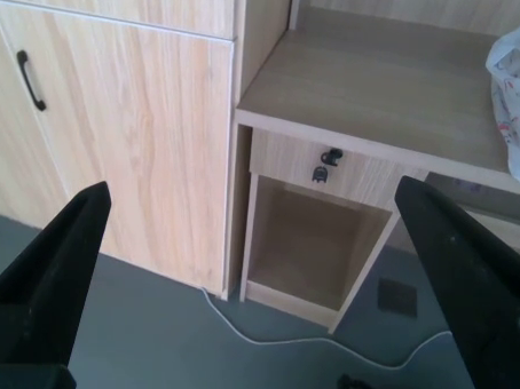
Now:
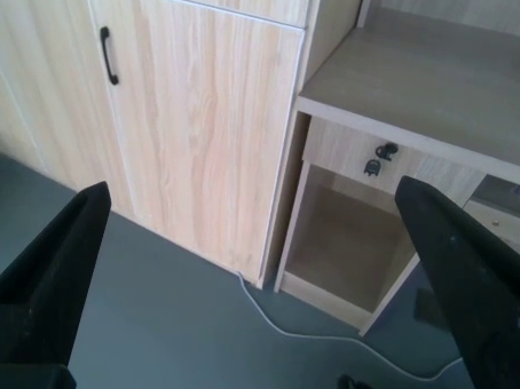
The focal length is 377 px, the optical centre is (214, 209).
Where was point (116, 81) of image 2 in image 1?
[43, 107]
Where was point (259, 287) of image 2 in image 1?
[224, 299]
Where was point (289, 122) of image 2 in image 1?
[231, 136]
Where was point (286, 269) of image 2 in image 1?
[249, 278]
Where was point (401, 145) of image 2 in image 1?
[345, 150]
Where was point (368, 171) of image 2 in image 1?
[316, 178]
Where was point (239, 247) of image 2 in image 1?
[199, 262]
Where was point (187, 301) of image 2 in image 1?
[152, 324]
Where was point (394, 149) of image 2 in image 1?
[339, 154]
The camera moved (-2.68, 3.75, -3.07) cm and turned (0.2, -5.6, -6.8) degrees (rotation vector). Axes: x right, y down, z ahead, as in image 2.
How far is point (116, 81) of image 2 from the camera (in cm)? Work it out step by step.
Same point in image 1: (43, 107)
Lens distortion: small
With the camera's turn undone = (43, 107) rotated by (-0.2, 5.6, 6.8) degrees = (98, 95)
Parallax in x = 98 - 116 = -18 px
Pixels from centre = 98 - 214 = -116 px
Depth = (focal length × move right - pixels from centre × move ahead) / parallax = (377 × (-2.68) - (-116) × (-3.07)) / (-18) = (-1010.36 - 356.12) / (-18) = -1366.48 / (-18) = 75.9 cm
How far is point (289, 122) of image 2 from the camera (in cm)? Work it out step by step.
Same point in image 1: (231, 136)
Lens distortion: small
With the camera's turn undone = (231, 136) rotated by (-0.2, 5.6, 6.8) degrees = (277, 141)
Parallax in y = 141 - 122 = 19 px
Pixels from centre = 141 - 209 = -68 px
Depth = (focal length × move down - pixels from centre × move ahead) / parallax = (377 × 3.75 - (-68) × (-3.07)) / 19 = (1413.75 - 208.76) / 19 = 1204.99 / 19 = 63.4 cm
